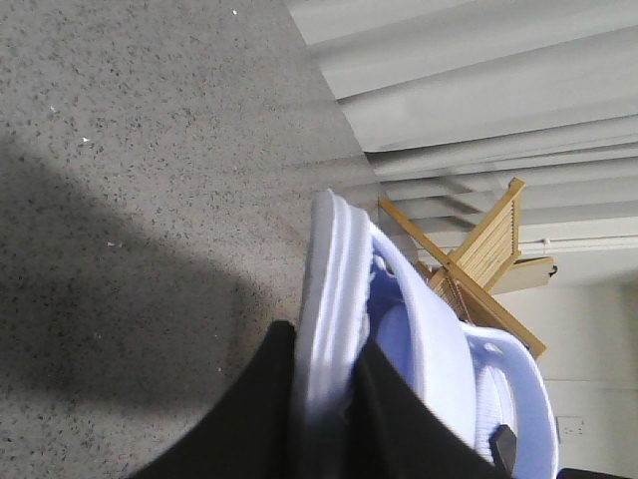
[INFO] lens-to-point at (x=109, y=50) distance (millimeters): 305
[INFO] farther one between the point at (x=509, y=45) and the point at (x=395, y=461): point at (x=509, y=45)
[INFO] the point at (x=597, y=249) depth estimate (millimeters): 1340
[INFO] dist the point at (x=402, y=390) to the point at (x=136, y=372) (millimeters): 263
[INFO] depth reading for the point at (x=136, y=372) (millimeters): 305
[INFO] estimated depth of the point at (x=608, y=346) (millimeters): 1615
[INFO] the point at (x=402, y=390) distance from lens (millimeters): 84
